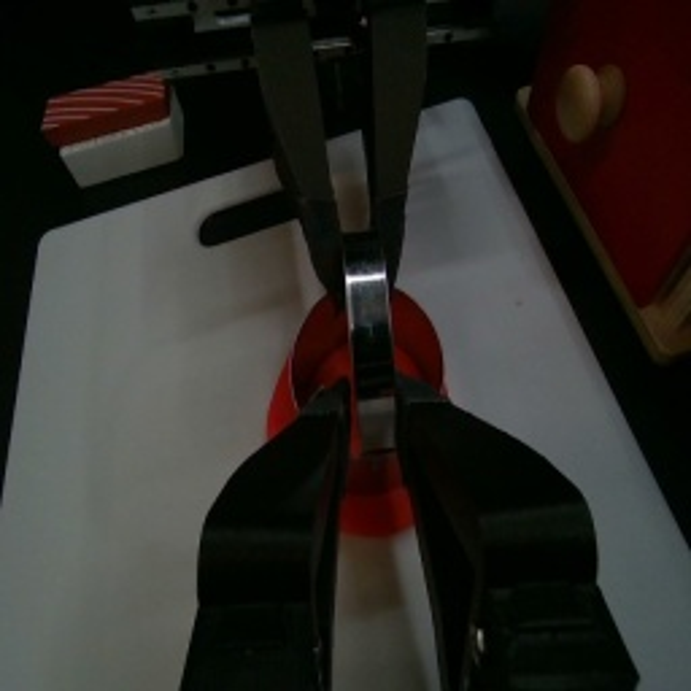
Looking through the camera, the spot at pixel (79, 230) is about 267 millimeters away.
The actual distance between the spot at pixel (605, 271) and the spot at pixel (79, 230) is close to 306 millimeters.
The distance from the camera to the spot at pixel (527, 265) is 218 millimeters.
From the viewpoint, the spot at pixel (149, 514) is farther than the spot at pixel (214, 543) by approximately 116 millimeters.
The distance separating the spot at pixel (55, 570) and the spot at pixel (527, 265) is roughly 247 millimeters.
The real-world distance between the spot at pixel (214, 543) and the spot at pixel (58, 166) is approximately 315 millimeters.
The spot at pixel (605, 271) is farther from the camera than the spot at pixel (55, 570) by 28 millimeters.
